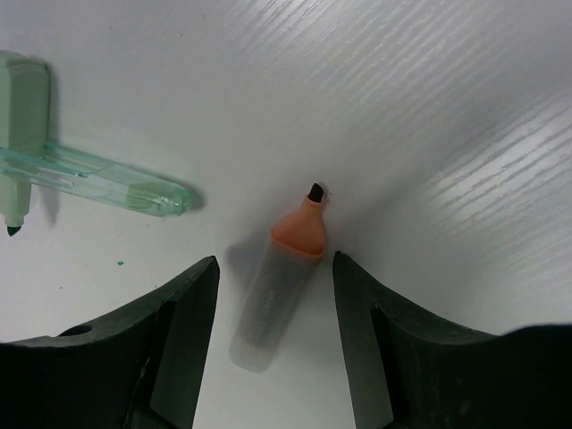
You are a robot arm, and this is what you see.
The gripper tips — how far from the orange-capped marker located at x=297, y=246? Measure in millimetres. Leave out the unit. 12
